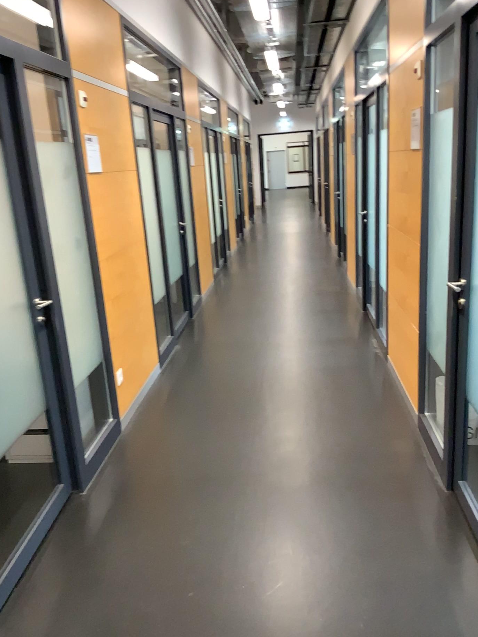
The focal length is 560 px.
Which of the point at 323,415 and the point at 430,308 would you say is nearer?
the point at 430,308

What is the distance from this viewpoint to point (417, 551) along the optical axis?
228 cm

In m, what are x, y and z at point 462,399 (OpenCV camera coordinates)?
(1.00, 0.36, 2.51)

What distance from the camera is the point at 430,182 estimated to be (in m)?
2.37

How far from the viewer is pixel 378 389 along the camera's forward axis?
151 inches

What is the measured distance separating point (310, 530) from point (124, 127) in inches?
114

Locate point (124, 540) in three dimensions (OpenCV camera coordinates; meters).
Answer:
(-0.50, 0.98, 2.47)

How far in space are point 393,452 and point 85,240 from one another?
2.06m

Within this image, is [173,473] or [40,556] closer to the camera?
[40,556]

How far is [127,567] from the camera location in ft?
7.58

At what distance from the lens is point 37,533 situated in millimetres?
2462

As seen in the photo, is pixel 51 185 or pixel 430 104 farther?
pixel 51 185

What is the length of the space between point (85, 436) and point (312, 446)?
4.11 feet

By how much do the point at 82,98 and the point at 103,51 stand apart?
1.98ft

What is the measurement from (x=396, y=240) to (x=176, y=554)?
222 centimetres

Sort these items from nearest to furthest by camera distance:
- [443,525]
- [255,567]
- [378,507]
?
1. [255,567]
2. [443,525]
3. [378,507]

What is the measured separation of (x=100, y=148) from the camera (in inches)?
132

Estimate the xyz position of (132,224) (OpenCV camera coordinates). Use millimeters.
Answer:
(-763, -673, 3962)

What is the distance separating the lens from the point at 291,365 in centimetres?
442

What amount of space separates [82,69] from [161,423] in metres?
2.15

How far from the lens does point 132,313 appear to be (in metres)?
3.79

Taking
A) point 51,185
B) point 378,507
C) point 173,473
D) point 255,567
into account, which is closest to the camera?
point 255,567

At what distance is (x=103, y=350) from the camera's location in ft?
10.4
